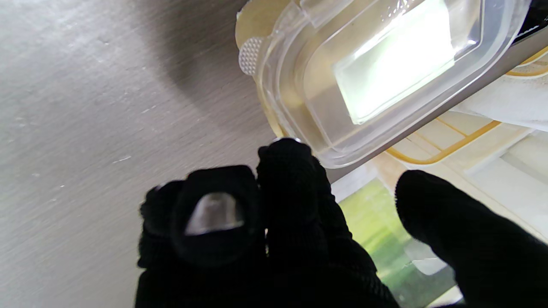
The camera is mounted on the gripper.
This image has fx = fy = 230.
The camera's distance to pixel <477, 230> comes out to 8.4 cm.
Depth comparison of pixel <296, 27> and pixel <224, 26>: the farther is pixel <224, 26>.
Measured from the camera, pixel <383, 170> is 40.1 cm away.
Between pixel <64, 213> and pixel <450, 164>, the one lying at greater depth is pixel <450, 164>.
